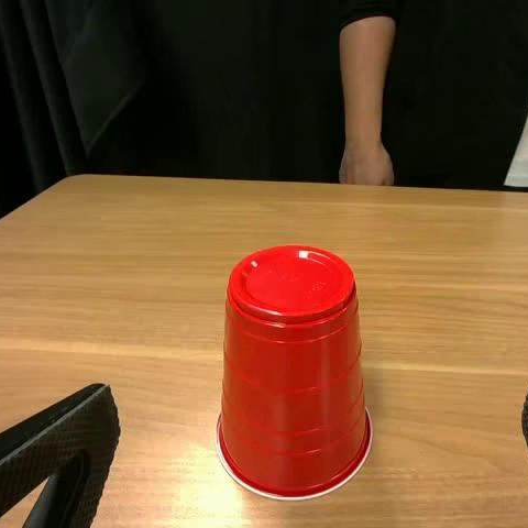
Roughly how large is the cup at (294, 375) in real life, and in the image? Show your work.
True span ≈ 13.5 cm
Opposite edges: (294, 245), (294, 498)
Span in the image = 498 − 245 = 253 px
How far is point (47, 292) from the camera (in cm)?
38.2
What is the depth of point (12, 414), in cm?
27.0
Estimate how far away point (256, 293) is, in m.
0.192
